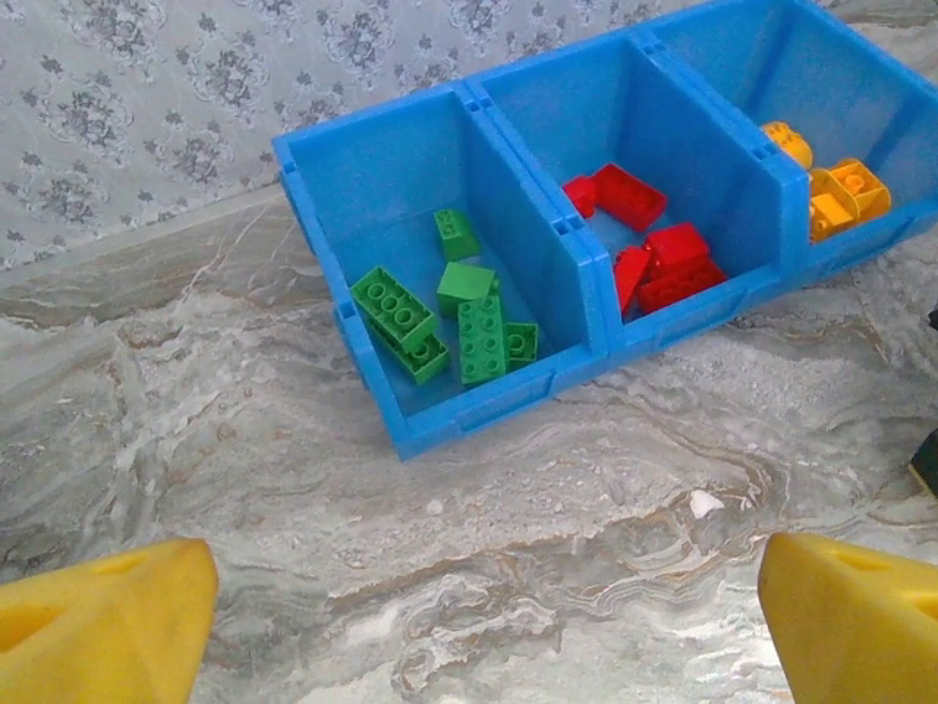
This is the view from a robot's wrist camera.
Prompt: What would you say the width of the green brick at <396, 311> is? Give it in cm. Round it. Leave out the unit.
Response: 4

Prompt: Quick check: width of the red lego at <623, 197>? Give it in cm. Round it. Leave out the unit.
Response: 4

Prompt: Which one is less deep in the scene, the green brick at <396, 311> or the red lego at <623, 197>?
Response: green brick

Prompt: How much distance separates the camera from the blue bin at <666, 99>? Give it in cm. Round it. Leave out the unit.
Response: 45

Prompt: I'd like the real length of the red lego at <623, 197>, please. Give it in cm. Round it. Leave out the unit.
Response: 7

